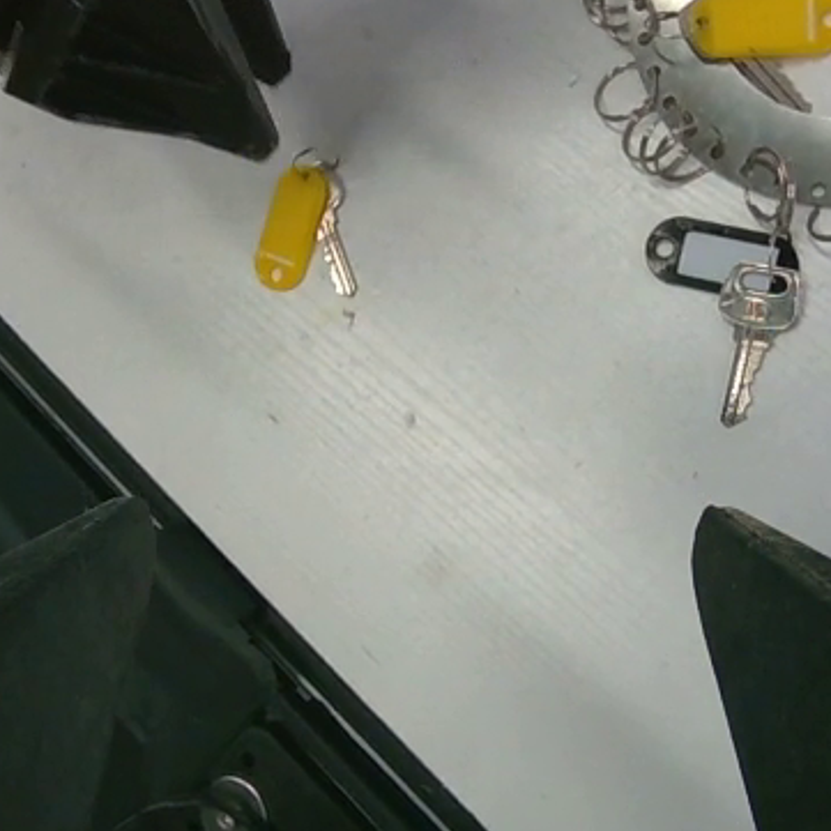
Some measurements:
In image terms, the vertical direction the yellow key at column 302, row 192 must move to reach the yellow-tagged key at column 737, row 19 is up.
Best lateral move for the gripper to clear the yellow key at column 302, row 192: right.
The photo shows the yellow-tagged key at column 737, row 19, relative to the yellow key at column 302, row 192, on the right.
